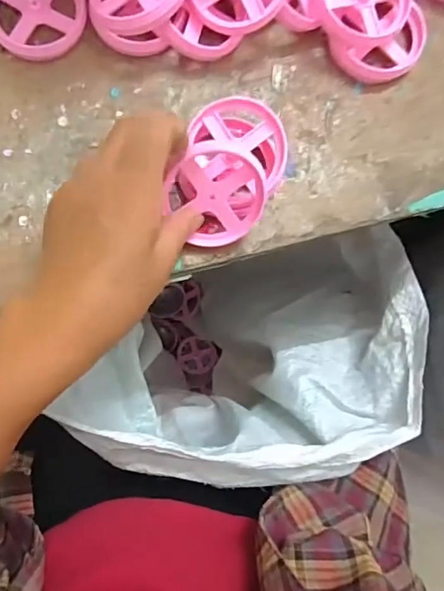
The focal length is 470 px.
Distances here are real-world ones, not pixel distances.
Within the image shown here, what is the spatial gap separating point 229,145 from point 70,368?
171mm

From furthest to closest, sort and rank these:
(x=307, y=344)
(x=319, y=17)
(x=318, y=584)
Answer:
(x=307, y=344)
(x=319, y=17)
(x=318, y=584)

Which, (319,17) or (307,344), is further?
(307,344)

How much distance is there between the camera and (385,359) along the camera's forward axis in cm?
45.0

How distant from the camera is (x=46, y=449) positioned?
37.1 cm

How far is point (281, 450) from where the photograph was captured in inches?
14.19

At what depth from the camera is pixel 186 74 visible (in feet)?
1.10

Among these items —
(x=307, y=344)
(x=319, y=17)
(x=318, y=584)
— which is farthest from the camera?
(x=307, y=344)

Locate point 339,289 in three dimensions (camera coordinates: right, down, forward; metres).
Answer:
(0.124, -0.003, 0.547)

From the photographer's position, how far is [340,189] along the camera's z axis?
341 millimetres

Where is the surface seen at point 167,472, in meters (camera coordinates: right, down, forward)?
(-0.044, 0.143, 0.363)

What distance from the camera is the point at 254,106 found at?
0.31 meters

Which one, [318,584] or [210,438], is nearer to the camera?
[318,584]

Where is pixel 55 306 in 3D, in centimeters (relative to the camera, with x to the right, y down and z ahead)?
(-8.2, 0.7, 22.4)

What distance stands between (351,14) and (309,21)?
37 millimetres

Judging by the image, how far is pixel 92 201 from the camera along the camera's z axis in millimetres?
228

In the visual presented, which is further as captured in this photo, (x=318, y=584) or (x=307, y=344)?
(x=307, y=344)

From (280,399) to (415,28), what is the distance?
307mm

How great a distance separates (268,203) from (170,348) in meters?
0.47

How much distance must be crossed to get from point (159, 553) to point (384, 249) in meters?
0.34

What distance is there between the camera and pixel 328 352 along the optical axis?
1.571 ft

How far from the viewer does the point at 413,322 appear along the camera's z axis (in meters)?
0.45

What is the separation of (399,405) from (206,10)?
34.3cm
